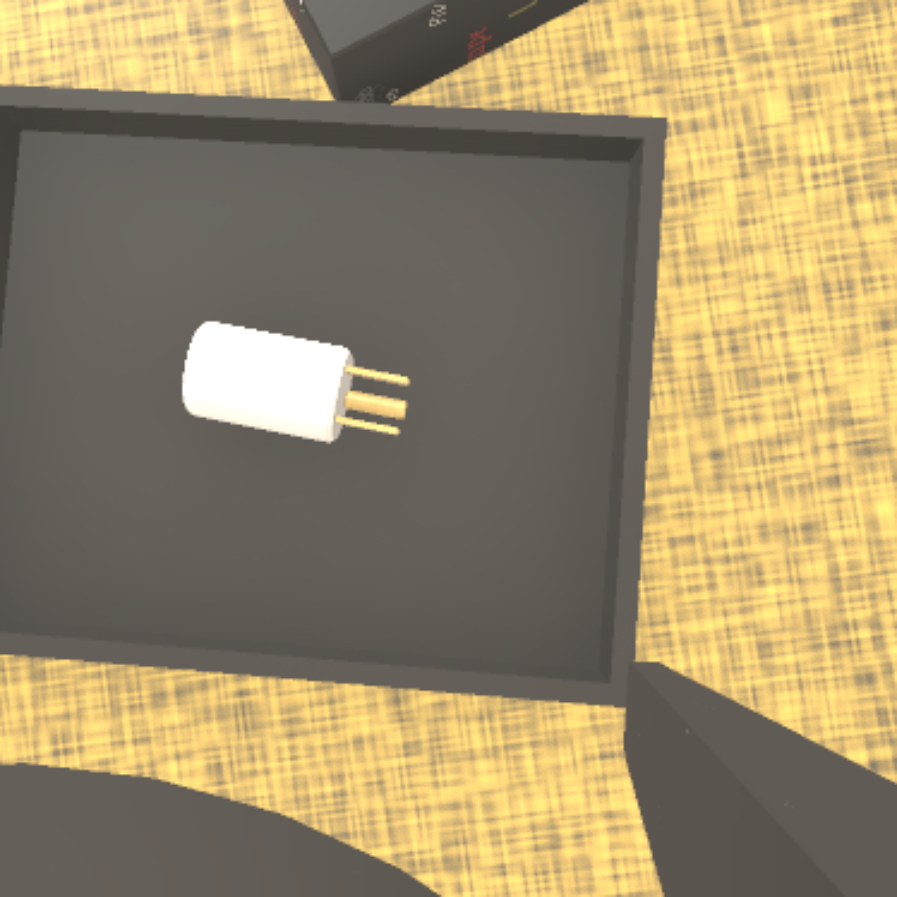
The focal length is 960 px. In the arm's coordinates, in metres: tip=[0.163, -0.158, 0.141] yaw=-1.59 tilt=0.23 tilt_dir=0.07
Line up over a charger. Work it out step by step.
Charger: at (279, 384)
Where the gripper would land: (354, 606)
Gap right in the picture ~ -0.017 m
Gap up in the picture ~ 0.057 m
Picture right, in the arm's axes = (cos(yaw), sin(yaw)) = (cos(-1.59), sin(-1.59)) = (-0.019, -1.000)
Picture up, in the arm's axes = (-sin(yaw), cos(yaw)) = (1.000, -0.019)
Move = gap right * picture right + gap up * picture up = -0.017 * (-0.019, -1.000) + 0.057 * (1.000, -0.019) = (0.057, 0.016) m
New position = tip + move = (0.163, -0.158) + (0.057, 0.016) = (0.220, -0.142) m
Distance to move = sqrt(0.057**2 + 0.016**2) = 0.059 m
Lined up before the move (within 0.02 m)? 0.059 >= 0.02, so no
